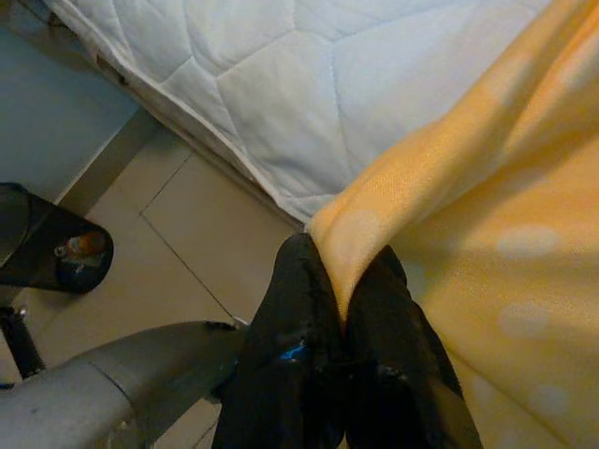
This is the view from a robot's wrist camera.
- Note to self: check how much farther the spot at pixel (478, 42) is from the camera than the spot at pixel (304, 296). Answer in meters. Just the number.
= 0.132
- the spot at pixel (312, 193) vs the spot at pixel (231, 195), which is further away
= spot at pixel (231, 195)
- Is the spot at pixel (540, 379) at a shallower depth than the spot at pixel (254, 226)? Return a boolean.
= true
- Camera-to-spot at pixel (314, 240) range? Answer in meters. Just the number.
= 0.079
- Distance between the spot at pixel (540, 379) and the spot at pixel (304, 296) please
Answer in meters. Just the number.
= 0.070
